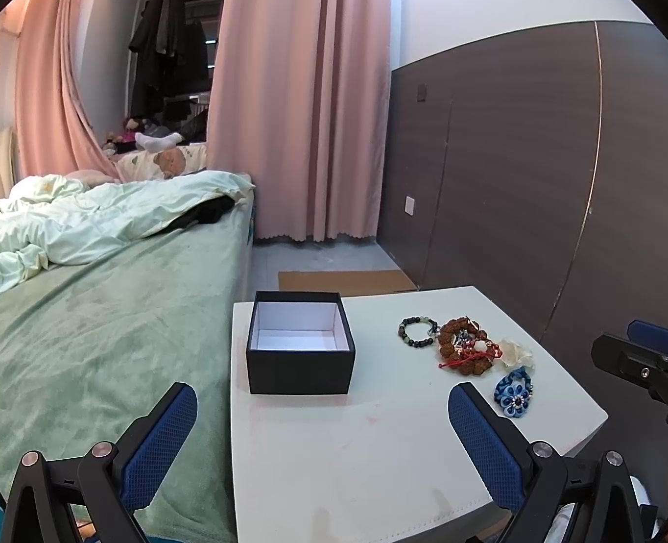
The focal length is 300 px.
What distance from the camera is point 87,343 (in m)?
0.300

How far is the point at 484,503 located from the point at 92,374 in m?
0.435

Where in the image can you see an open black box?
(300,348)

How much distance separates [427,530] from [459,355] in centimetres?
22.1

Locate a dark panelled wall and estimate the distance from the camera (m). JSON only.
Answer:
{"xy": [539, 177], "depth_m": 0.700}

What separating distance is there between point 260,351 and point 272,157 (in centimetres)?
157.4

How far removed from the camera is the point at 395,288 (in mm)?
1462

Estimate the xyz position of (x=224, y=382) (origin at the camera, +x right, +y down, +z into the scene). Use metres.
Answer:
(-0.122, 0.122, 0.306)

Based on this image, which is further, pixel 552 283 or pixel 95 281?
pixel 552 283

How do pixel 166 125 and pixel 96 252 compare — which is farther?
pixel 166 125

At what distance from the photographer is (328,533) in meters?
0.158

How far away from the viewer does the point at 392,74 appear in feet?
5.206

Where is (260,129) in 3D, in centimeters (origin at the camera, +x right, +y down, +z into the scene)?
(-40.1, -80.2, 152.5)

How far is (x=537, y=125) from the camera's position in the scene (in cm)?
66.6

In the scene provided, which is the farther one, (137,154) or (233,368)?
(137,154)

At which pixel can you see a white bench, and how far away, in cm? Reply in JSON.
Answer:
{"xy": [368, 471], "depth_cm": 21.4}

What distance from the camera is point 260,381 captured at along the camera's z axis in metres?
0.276

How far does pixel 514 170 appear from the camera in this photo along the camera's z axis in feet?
2.619

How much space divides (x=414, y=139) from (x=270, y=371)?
1.491 metres

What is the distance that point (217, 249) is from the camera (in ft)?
2.104

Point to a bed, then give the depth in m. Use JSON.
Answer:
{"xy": [74, 348], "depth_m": 0.286}
